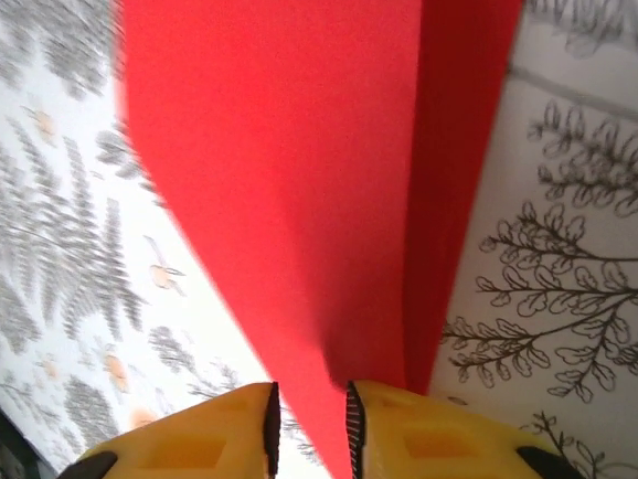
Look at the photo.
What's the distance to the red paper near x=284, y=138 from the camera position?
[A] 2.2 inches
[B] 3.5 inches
B
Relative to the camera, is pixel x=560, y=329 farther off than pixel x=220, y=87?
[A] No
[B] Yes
A
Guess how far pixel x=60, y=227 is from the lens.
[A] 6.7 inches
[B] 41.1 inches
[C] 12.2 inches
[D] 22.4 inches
A
